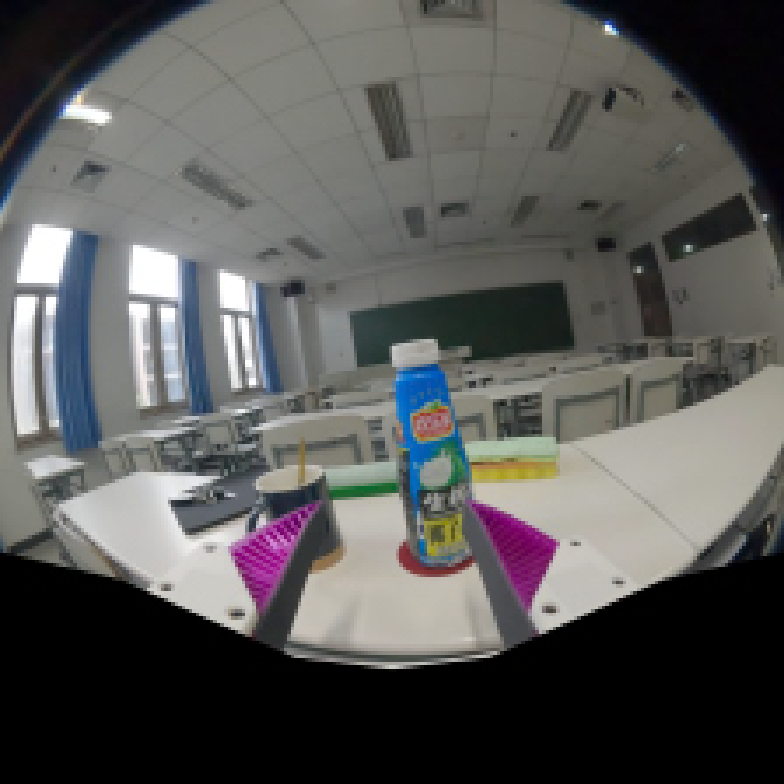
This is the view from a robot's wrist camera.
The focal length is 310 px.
(1) If we want the plastic bottle at (435, 470) and the dark mug less likely to touch, which way should the plastic bottle at (435, 470) be nudged sideways in the picture, right or left?
Solution: right
(2) Of the dark mug or the plastic bottle at (435, 470), which would a right-moving sweep hit last?
Solution: the plastic bottle
